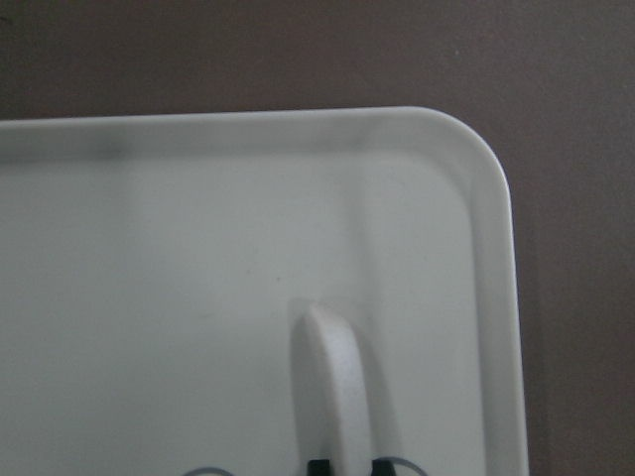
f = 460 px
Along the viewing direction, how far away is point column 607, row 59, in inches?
Approximately 6.8in
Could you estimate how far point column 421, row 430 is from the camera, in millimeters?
Approximately 160mm
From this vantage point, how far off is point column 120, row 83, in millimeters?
Approximately 166mm
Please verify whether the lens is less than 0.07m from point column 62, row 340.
No
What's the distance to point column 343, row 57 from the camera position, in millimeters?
Approximately 170mm
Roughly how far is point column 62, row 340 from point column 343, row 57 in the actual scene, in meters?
Approximately 0.141m
